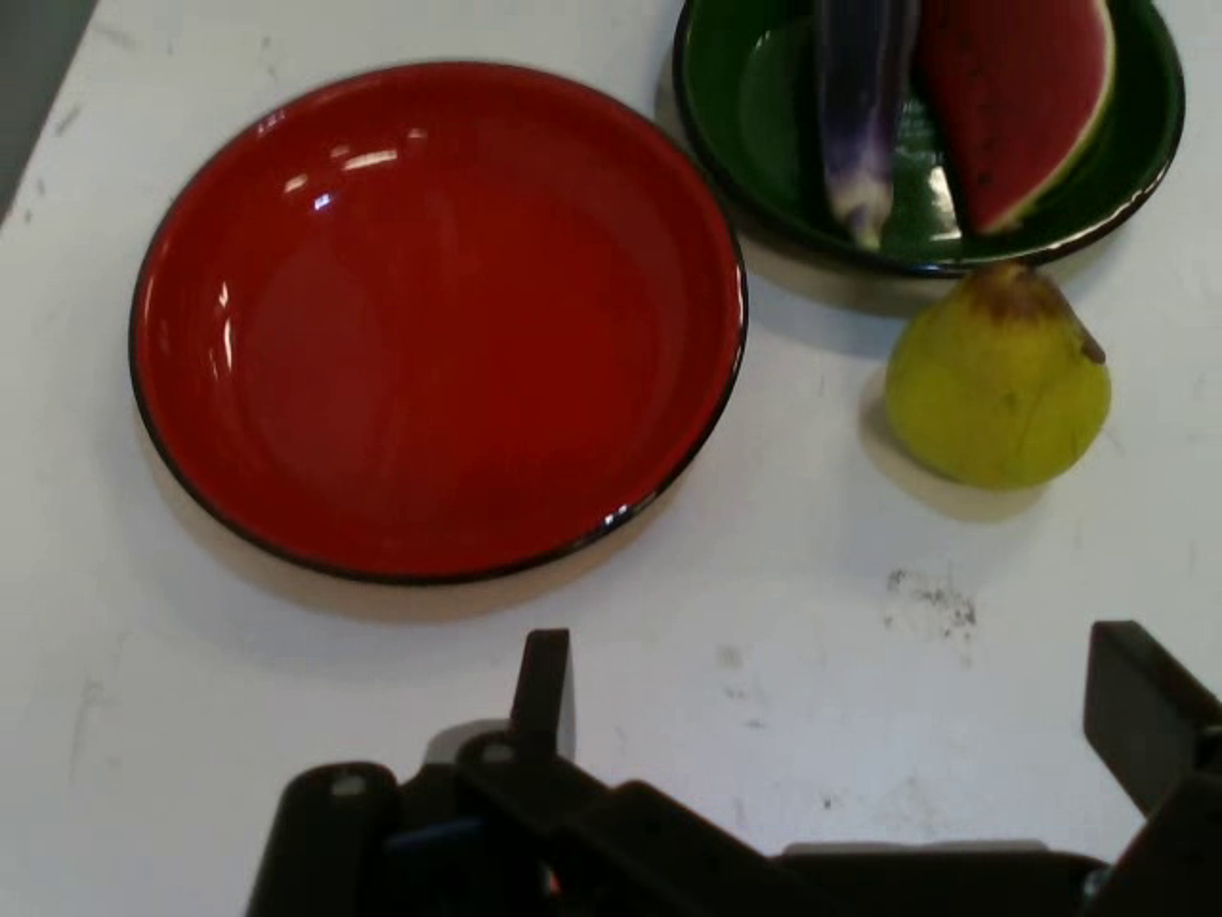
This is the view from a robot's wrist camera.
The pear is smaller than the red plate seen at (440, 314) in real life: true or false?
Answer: True.
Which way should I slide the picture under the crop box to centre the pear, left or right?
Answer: Left.
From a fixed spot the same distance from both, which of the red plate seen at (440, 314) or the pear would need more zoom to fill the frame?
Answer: The pear.
